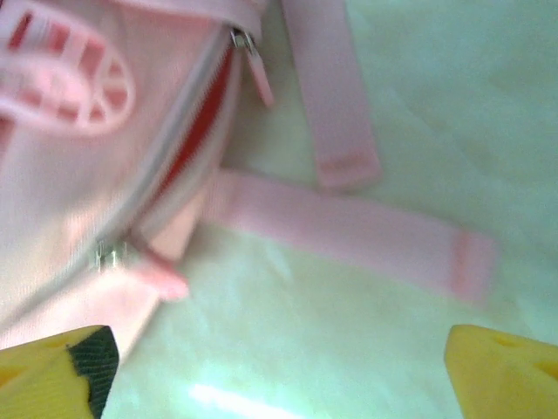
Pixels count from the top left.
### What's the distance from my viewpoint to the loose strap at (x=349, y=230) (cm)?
14.1

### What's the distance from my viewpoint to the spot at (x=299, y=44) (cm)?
15.1

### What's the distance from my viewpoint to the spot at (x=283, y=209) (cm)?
15.1

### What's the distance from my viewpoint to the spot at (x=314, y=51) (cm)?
14.9

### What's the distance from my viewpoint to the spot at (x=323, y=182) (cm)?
14.5

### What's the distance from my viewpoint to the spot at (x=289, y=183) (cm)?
15.0

